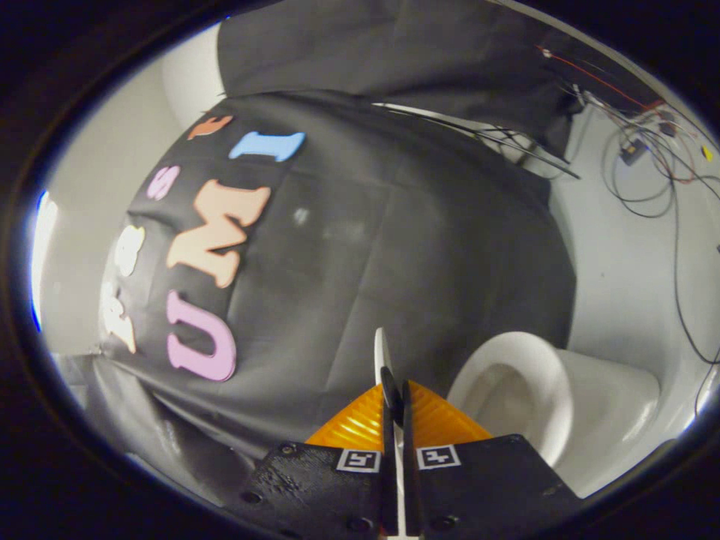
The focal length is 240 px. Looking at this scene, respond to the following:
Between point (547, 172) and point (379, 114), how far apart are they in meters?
0.647

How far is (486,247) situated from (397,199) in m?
0.242

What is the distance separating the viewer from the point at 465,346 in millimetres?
463

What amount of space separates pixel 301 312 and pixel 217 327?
288 millimetres

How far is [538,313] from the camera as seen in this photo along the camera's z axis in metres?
0.452

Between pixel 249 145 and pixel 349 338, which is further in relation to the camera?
pixel 249 145

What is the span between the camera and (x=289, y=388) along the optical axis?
1.673ft

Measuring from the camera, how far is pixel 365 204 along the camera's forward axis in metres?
0.542

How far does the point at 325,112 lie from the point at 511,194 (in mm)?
653

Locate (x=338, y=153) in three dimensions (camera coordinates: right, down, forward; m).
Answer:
(-0.070, -0.356, 0.577)

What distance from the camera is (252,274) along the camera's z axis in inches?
22.36

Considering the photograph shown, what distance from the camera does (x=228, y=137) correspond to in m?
0.684

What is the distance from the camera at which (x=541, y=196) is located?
0.567m

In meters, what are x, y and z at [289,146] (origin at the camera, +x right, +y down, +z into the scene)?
(-0.228, -0.418, 0.613)

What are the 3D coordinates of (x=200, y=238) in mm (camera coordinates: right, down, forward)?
(-500, -113, 618)

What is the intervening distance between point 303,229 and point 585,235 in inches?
29.90

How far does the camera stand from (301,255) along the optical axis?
54.9 cm

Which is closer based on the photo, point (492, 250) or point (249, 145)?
point (492, 250)

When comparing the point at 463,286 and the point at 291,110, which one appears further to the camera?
the point at 291,110

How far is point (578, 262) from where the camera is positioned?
45.5 centimetres

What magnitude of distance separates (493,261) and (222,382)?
0.838 meters
